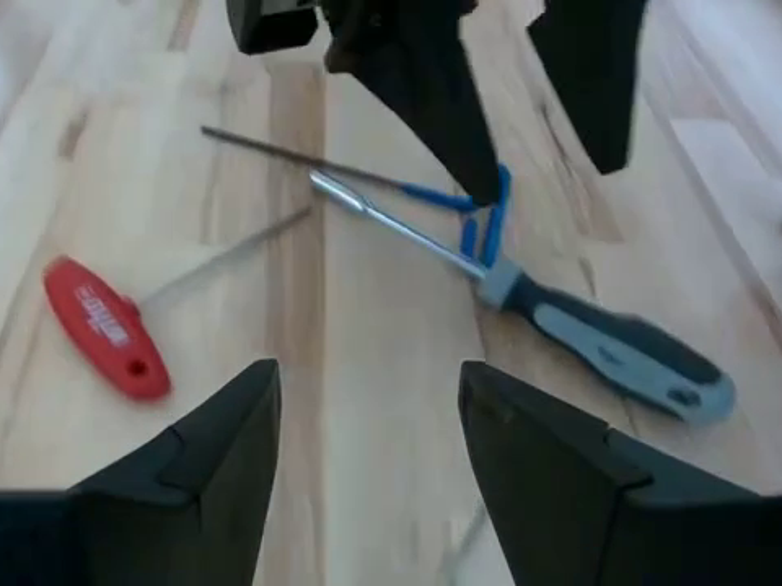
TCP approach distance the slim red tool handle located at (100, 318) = 9.3 cm.
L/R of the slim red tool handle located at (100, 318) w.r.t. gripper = Left.
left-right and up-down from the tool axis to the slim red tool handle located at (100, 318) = 9.8 cm left; 2.5 cm down.
